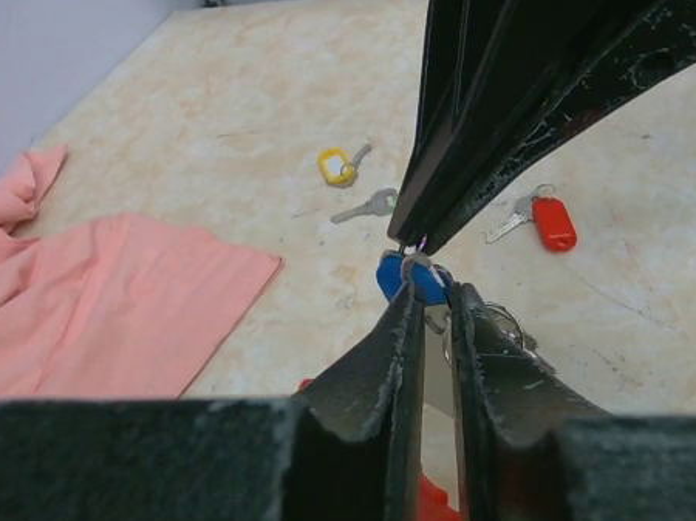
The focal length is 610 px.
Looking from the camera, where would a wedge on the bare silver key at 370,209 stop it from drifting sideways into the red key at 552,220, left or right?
Right
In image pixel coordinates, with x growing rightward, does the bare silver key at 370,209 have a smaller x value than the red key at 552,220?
Yes
